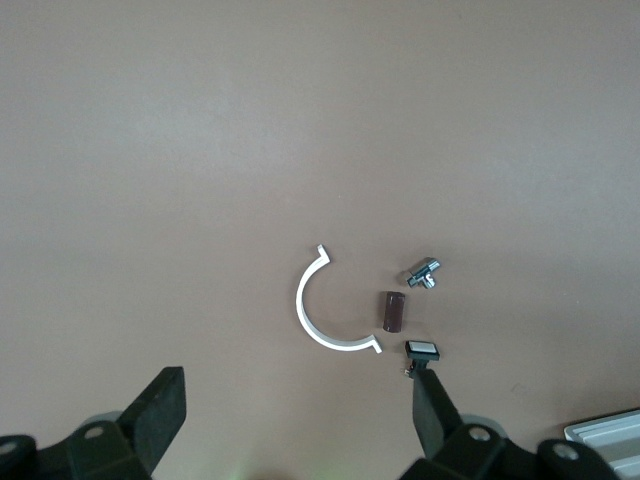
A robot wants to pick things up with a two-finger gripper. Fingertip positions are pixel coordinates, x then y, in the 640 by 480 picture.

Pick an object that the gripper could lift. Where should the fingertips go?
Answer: [[419, 366], [421, 336]]

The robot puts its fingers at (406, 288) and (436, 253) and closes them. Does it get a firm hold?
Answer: Yes

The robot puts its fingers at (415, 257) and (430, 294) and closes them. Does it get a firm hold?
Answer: Yes

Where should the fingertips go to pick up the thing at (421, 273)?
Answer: [[415, 260], [433, 290]]

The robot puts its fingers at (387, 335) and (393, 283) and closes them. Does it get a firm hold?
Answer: Yes

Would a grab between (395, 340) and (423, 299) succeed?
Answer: No

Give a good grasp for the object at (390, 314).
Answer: [[378, 308], [407, 311]]

